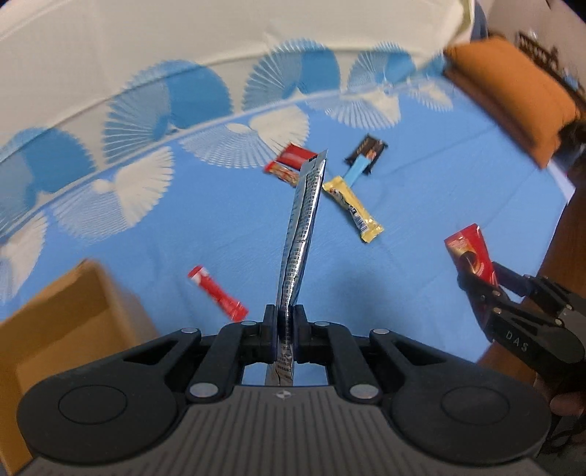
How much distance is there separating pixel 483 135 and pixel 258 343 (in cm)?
89.7

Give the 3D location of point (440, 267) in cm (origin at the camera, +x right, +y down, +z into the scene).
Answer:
(26.4, 3.9, 41.1)

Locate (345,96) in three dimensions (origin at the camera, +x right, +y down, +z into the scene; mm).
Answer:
(152, -383, 617)

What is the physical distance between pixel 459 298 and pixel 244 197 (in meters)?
0.407

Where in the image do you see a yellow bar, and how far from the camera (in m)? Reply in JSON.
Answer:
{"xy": [353, 206], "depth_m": 0.431}

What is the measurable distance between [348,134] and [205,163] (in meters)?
0.306

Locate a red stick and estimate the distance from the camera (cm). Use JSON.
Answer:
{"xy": [217, 293], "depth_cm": 36.9}

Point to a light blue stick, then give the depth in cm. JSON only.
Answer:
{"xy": [357, 170], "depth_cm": 48.7}

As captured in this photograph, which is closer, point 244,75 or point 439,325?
point 439,325

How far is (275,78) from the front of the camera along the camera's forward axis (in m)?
0.517

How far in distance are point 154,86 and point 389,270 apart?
517 mm

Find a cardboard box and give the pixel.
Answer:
(55,329)

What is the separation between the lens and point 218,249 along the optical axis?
1.316 ft

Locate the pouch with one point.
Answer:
(470,252)

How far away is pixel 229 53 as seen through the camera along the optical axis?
42.5cm

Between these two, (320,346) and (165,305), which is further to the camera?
(165,305)

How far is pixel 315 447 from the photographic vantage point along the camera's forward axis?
4.1cm

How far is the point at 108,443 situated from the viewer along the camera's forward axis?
34 millimetres

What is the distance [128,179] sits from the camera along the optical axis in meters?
0.448

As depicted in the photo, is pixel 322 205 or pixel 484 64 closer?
pixel 322 205

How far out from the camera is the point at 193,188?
0.450m

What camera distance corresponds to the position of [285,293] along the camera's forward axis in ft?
0.428

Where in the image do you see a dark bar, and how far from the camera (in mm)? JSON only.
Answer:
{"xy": [366, 152], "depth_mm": 511}
